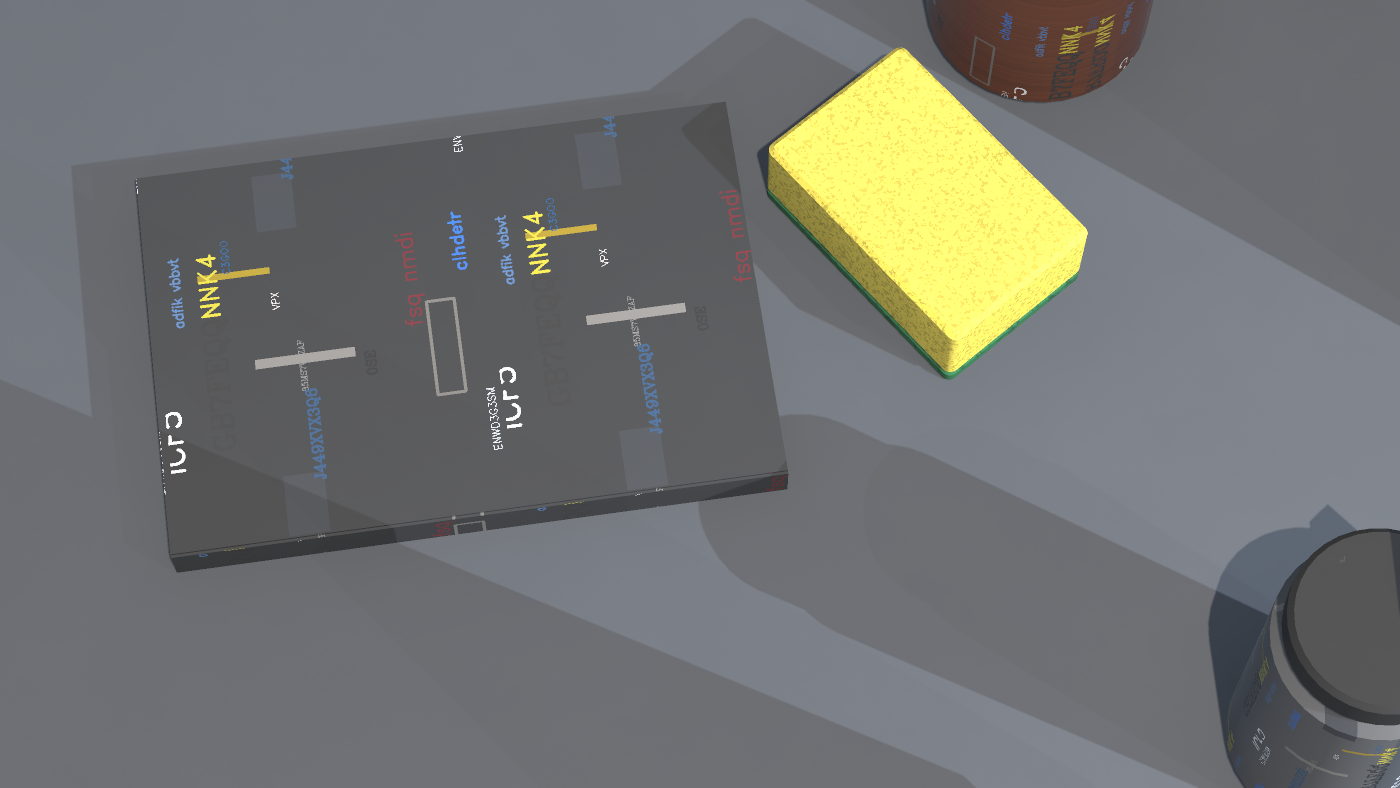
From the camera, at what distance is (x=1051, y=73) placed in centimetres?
128.5

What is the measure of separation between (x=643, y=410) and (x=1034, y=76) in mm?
197

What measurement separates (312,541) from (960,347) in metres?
0.243

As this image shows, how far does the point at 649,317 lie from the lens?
4.131 ft

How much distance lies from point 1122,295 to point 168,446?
14.00 inches

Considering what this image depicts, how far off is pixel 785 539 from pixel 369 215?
197mm

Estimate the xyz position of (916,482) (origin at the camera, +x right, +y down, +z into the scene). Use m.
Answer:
(0.079, 0.032, 1.251)

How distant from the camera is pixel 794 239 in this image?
1.290 metres

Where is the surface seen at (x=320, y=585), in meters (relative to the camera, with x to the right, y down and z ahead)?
(-0.136, 0.069, 1.235)

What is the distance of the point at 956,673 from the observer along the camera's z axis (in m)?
1.222

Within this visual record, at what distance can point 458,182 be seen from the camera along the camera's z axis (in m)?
1.281

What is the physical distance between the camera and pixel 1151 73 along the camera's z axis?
1.317 meters

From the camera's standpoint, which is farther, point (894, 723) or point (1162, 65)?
point (1162, 65)

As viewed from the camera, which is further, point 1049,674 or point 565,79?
point 565,79

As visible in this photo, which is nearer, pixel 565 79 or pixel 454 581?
pixel 454 581

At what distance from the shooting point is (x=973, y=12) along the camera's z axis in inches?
49.85

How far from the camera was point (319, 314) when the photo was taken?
126.0 centimetres
